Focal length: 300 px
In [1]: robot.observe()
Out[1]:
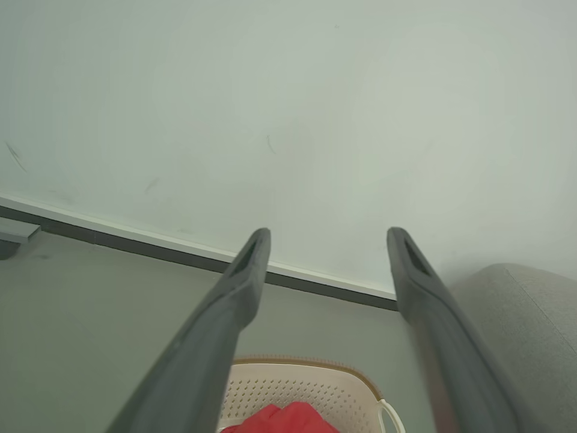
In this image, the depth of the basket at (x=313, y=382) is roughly forty-seven centimetres.
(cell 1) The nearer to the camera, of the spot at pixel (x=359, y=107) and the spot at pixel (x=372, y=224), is the spot at pixel (x=359, y=107).
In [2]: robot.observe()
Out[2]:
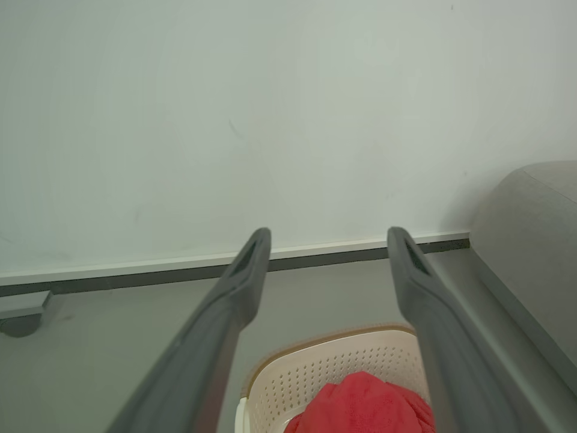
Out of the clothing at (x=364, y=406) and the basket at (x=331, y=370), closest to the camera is the clothing.
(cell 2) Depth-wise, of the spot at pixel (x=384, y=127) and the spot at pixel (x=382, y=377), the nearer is the spot at pixel (x=382, y=377).
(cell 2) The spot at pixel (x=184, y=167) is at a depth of fifty-five centimetres.
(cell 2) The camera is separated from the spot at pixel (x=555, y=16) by forty-nine centimetres.
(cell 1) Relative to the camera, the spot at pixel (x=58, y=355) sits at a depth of forty-eight centimetres.
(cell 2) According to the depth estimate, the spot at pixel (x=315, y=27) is forty-six centimetres from the camera.
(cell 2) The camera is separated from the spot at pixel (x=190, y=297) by sixty-five centimetres.
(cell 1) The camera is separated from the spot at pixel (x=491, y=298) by fifty-seven centimetres.
